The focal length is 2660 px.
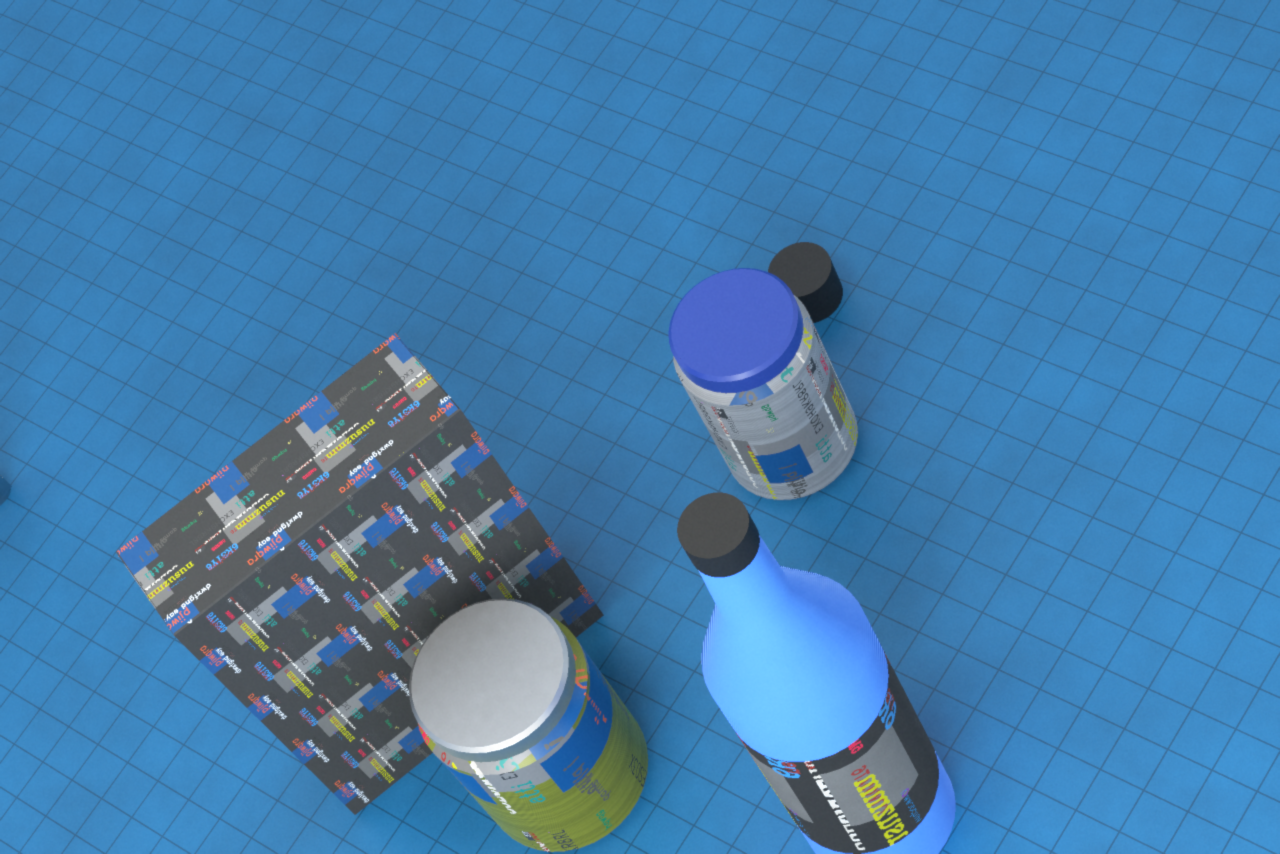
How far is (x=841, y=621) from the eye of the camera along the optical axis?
1.14 m

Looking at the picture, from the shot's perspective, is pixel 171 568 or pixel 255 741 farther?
pixel 255 741

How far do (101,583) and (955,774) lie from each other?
0.52m

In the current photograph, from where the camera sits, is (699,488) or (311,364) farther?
(311,364)

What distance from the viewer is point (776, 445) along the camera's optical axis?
4.474 ft

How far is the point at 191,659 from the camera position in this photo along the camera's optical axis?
1.48 meters

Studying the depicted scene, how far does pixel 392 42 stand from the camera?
1.68 m

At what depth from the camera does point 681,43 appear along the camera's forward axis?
160.3 centimetres

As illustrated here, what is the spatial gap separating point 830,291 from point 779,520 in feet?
0.44

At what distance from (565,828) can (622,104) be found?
47.7 centimetres

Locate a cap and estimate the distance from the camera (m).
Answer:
(809, 278), 1.452 m

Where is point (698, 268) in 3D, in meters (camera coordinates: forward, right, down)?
(1.513, 0.033, -0.090)

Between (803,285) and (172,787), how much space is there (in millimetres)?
438

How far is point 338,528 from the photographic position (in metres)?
1.24

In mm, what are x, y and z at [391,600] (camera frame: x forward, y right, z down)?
(1299, -122, 85)

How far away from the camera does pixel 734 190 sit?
1.53 metres

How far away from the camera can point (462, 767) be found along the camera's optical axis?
1.27 meters

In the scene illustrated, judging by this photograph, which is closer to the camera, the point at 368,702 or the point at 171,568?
the point at 171,568
